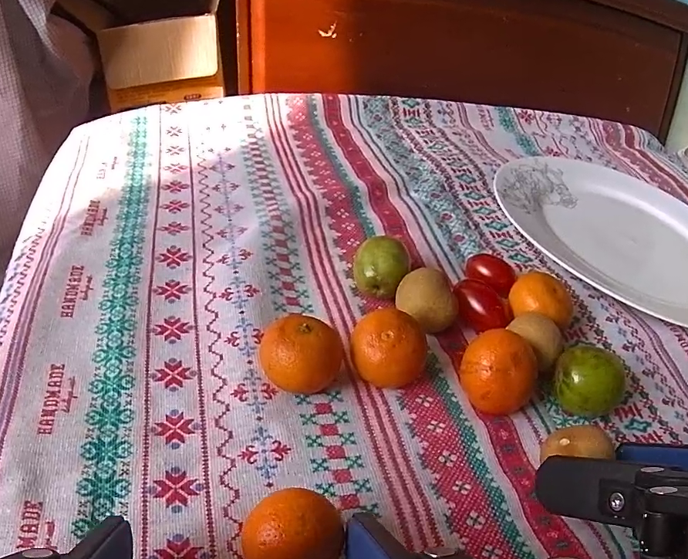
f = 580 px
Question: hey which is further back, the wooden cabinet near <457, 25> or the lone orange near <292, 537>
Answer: the wooden cabinet

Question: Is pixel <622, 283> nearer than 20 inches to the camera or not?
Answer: yep

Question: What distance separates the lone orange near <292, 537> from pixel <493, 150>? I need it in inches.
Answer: 14.9 inches

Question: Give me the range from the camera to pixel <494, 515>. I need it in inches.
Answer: 7.1 inches

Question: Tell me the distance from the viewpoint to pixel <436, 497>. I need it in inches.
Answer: 7.3 inches

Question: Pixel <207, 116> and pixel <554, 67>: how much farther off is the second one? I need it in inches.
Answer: 2.8 inches

